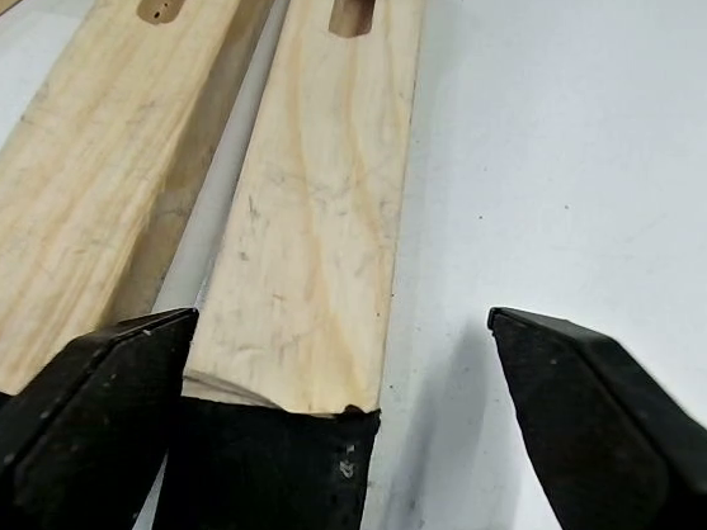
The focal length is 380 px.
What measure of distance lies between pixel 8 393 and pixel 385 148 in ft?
0.343

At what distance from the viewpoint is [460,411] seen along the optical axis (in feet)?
0.332

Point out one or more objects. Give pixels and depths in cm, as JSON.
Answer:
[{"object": "inner leg", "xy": [85, 184], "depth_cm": 10.0}, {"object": "outer leg", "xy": [326, 197], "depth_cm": 10.1}]

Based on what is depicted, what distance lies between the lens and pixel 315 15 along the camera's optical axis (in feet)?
0.433

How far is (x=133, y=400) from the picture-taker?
0.226 ft

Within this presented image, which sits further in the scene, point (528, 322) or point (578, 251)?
point (578, 251)

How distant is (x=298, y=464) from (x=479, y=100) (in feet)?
0.436

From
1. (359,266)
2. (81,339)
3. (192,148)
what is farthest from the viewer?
(192,148)

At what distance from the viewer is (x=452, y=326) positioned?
0.111 meters

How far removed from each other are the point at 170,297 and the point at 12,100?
4.14 inches

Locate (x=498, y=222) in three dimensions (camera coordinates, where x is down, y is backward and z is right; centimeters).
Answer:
(-1.3, -12.5, 4.6)

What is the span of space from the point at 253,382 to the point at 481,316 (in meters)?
0.068

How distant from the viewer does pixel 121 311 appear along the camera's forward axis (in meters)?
0.092

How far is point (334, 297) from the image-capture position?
8.9cm

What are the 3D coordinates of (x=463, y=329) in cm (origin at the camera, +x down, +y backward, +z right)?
(1.9, -11.1, 3.2)

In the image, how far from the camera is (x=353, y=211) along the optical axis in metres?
0.099

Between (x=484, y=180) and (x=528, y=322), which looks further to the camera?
(x=484, y=180)

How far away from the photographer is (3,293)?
87mm
